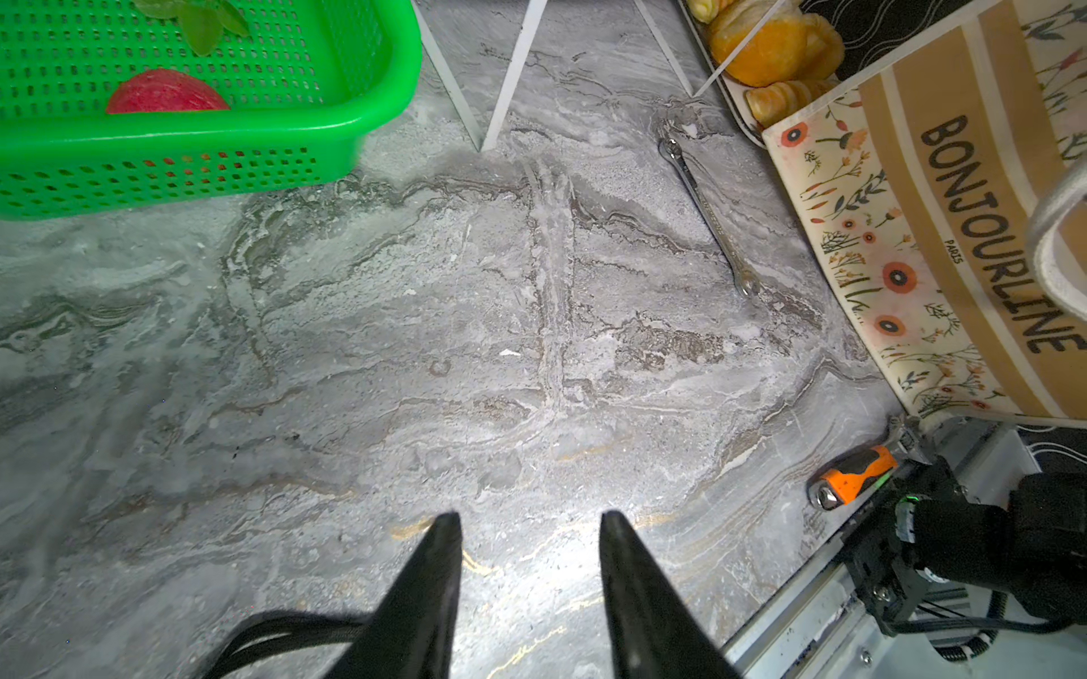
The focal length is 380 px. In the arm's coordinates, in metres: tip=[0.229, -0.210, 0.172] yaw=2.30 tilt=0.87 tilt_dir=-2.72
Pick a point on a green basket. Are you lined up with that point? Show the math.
Green basket: pixel (265, 132)
Spot straight below the gripper: (441, 495)
Offset right in the image: about -0.100 m
Offset up in the image: about 0.145 m
Image right, in the arm's axes = (cos(yaw), sin(yaw)) = (cos(2.30), sin(2.30)) = (-0.666, 0.746)
Image up, in the arm's axes = (-sin(yaw), cos(yaw)) = (-0.746, -0.666)
Move = offset right * image right + offset up * image up = -0.100 * (-0.666, 0.746) + 0.145 * (-0.746, -0.666) = (-0.042, -0.171) m
Target = tip + move = (0.229, -0.210) + (-0.042, -0.171) = (0.187, -0.381) m
Distance to move = sqrt((-0.042)^2 + (-0.171)^2) = 0.176 m
Lined up (within 0.02 m)? 0.176 >= 0.02, so no
